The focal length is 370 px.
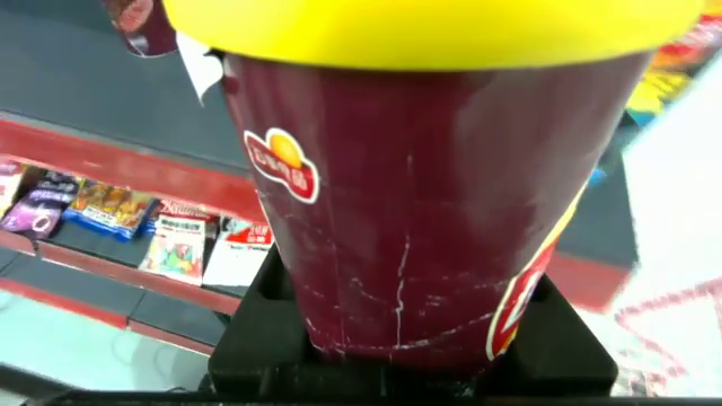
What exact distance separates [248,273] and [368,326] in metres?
0.648

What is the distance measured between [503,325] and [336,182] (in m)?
0.044

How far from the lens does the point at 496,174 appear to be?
46mm

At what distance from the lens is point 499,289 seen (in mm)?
61

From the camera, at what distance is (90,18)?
43.2cm

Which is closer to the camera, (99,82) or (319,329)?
(319,329)

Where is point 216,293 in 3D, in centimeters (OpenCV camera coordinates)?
(-25.9, 16.4, 67.5)

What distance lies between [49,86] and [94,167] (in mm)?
112

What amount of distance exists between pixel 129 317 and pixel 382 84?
1256mm

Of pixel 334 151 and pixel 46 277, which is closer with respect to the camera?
pixel 334 151

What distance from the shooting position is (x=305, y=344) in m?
0.076

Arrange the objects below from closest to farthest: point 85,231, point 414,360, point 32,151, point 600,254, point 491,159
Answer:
point 491,159
point 414,360
point 600,254
point 32,151
point 85,231

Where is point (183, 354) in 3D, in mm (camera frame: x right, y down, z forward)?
(-499, 431, 1057)

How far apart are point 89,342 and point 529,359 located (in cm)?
134.2

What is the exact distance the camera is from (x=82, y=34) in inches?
16.25

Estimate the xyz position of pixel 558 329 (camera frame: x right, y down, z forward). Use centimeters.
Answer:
(4.4, 2.7, 8.0)

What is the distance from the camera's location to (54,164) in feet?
1.105

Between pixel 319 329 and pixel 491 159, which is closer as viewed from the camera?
pixel 491 159

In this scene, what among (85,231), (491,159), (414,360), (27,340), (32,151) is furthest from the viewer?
(27,340)

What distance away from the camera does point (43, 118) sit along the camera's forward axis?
33.3cm

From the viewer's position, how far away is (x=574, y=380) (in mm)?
69

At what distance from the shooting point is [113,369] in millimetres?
1041

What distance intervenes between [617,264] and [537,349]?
239mm
